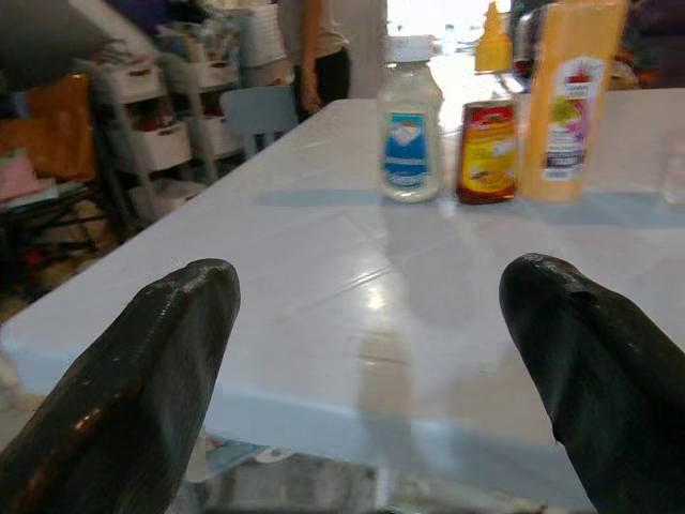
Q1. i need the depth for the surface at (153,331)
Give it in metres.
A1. 0.066 m.

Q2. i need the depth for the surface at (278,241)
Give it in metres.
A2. 0.367 m.

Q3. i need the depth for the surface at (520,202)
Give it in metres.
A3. 0.388 m.

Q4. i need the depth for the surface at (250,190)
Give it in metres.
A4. 0.475 m.

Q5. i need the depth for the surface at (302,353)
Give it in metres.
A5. 0.247 m.

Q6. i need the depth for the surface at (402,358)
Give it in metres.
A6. 0.237 m.

